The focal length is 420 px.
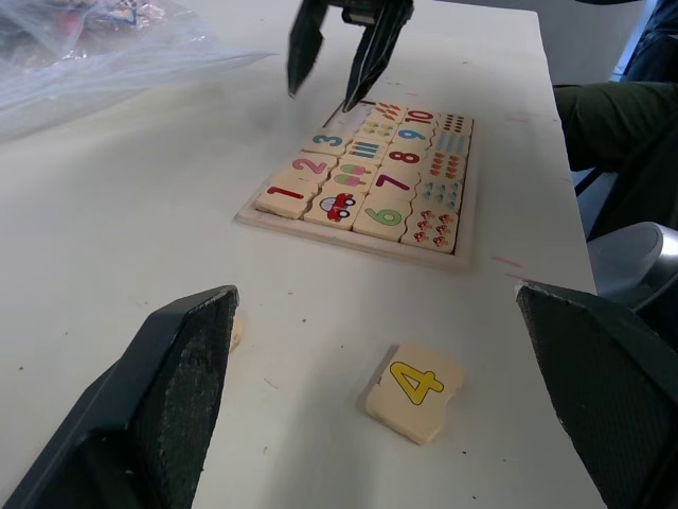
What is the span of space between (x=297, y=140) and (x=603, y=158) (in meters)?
0.823

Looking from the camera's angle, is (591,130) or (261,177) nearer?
(261,177)

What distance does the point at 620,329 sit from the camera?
7.2 cm

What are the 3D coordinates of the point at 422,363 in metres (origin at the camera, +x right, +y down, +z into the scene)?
(0.032, 0.044, 0.165)

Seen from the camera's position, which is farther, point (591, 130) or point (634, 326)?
point (591, 130)

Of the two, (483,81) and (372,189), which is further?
(483,81)

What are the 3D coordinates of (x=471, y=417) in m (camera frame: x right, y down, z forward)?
(0.048, 0.061, 0.154)

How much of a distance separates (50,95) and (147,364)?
36.4cm

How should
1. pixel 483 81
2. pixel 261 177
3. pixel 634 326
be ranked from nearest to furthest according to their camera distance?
1. pixel 634 326
2. pixel 261 177
3. pixel 483 81

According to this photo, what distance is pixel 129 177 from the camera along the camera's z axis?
0.261 meters

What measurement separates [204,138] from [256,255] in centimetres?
13.8

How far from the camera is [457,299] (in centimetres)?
20.0

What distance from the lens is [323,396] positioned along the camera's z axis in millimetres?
157

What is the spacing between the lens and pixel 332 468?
5.42 inches

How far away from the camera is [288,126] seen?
0.330m

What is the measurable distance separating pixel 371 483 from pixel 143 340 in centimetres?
10.0

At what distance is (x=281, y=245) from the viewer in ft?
0.730

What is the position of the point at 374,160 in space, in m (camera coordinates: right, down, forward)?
(0.022, -0.062, 0.287)

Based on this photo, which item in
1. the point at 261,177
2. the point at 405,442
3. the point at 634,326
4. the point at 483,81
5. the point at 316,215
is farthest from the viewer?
the point at 483,81

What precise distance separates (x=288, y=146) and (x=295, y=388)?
0.196 metres

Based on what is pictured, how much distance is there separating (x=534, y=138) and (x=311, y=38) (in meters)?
0.195

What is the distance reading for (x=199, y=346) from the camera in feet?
0.254

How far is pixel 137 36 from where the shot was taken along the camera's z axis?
442mm
